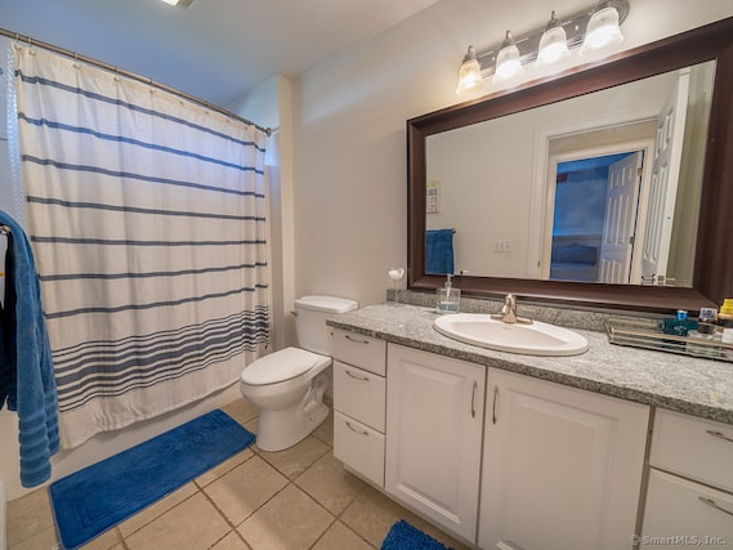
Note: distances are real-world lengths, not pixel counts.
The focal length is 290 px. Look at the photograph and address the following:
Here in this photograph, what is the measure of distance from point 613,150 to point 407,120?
90cm

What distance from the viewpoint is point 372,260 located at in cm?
178

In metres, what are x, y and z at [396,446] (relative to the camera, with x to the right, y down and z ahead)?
(0.12, 0.70, 1.17)

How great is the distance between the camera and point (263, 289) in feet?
7.10

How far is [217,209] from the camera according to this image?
1.82 metres

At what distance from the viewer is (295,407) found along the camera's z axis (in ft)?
5.41

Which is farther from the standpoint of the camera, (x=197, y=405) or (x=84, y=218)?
(x=197, y=405)

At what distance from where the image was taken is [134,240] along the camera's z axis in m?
1.46

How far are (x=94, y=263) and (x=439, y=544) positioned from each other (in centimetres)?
197

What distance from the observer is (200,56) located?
174 cm

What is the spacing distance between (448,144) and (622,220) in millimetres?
784

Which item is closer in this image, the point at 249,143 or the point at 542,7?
the point at 542,7

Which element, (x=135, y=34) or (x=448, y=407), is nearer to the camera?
(x=448, y=407)

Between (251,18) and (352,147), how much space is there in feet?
2.67

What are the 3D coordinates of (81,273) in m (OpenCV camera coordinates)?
(-1.37, -0.01, 1.30)

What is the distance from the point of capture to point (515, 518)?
928 millimetres

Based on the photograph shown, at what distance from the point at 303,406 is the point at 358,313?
761mm

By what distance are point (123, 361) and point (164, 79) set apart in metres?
1.95

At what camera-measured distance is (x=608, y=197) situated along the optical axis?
1.12m

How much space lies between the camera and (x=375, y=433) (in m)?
1.22

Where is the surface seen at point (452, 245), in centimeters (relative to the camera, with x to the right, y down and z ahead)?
(44, -15, 149)

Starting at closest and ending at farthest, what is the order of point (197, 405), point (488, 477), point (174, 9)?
point (488, 477), point (174, 9), point (197, 405)

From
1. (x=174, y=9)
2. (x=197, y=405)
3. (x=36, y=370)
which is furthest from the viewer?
(x=197, y=405)
